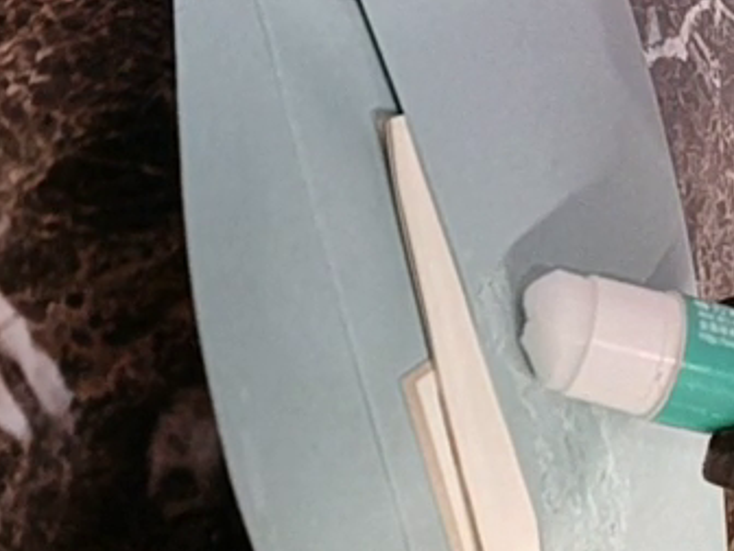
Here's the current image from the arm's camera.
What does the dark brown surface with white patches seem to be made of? It seems to be made of polished stone, such as marble.
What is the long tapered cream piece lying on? It is lying on a pale blue-grey sheet.
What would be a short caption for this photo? Craft gluing in progress
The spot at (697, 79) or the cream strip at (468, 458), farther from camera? the spot at (697, 79)
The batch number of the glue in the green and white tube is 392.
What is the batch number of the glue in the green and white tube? The glue's batch number is 392.
